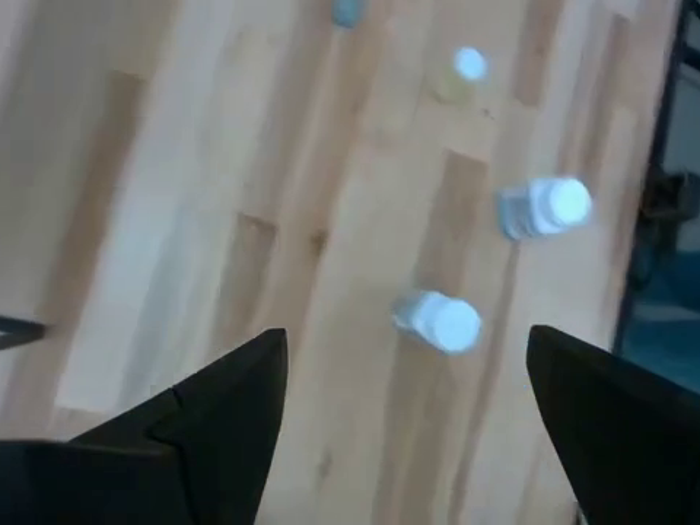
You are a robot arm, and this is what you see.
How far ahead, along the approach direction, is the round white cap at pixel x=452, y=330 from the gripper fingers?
About 22.8 centimeters, forward only.
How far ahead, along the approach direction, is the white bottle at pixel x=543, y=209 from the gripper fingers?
About 30.0 centimeters, forward only.
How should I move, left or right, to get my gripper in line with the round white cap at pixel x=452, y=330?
Right, that's it.
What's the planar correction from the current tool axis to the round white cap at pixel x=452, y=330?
Move the gripper 5.6 centimeters to the right and 11.4 centimeters down.
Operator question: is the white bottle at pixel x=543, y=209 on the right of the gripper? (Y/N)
Y
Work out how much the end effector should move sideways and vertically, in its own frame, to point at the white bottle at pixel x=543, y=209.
The in-plane displacement from the gripper axis to the white bottle at pixel x=543, y=209 amounts to 14.1 centimeters to the right and 3.5 centimeters down.
